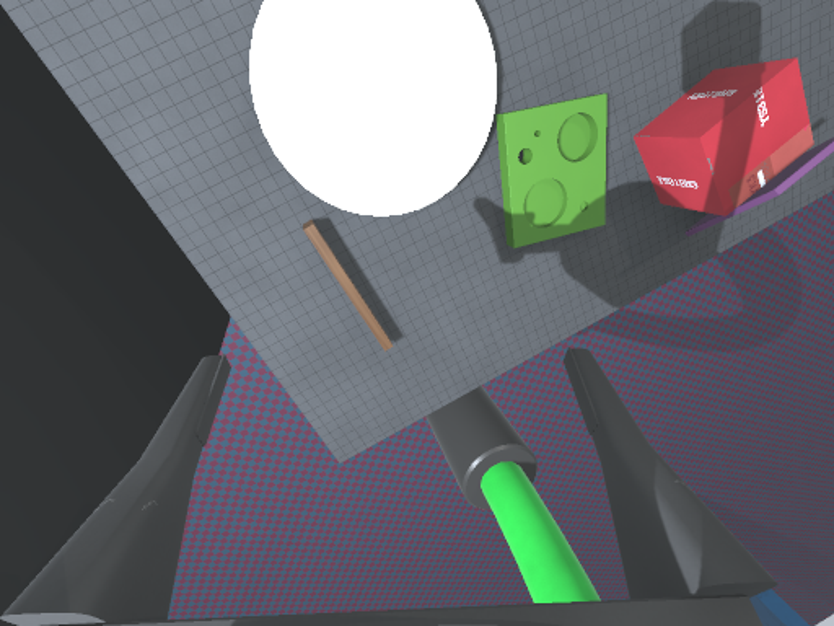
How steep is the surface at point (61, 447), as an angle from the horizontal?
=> 90 degrees
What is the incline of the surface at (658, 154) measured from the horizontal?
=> 90 degrees
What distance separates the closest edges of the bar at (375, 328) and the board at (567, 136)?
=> 135 mm
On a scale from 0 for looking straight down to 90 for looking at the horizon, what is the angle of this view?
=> 27 degrees
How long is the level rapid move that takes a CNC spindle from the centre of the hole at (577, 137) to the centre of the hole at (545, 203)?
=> 57 mm
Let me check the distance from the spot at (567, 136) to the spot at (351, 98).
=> 181 mm
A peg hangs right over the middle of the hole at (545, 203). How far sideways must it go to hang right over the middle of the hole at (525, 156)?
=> 45 mm
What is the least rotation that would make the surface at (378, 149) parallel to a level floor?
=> 0 degrees
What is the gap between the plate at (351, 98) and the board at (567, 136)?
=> 8 mm
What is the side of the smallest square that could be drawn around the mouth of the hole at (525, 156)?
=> 13 mm
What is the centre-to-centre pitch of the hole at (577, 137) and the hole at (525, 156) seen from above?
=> 48 mm
